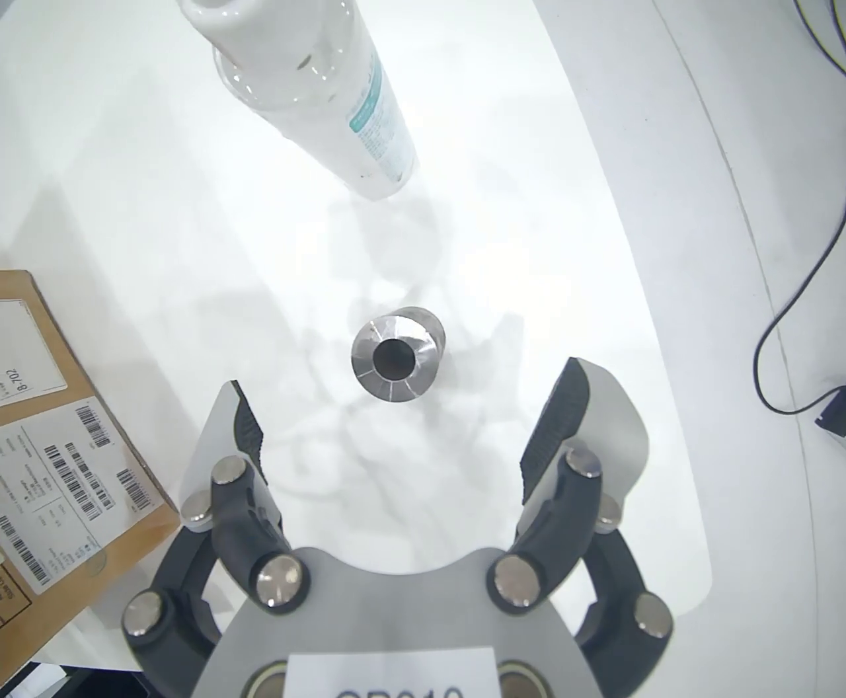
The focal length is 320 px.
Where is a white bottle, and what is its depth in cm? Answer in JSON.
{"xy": [316, 86], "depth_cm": 7.2}
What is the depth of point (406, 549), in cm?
21.3
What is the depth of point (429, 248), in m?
0.162
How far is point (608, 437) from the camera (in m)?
0.079
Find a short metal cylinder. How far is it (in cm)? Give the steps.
Position in the image: (396, 360)
Endpoints: (355, 339), (439, 366)
Span in the image = √((439 - 355)² + (366 - 339)²) = 88 px
Real span ≈ 3.6 cm
Depth = focal length × real span / span in the image = 320 × 3.6 / 88 = 13.1 cm
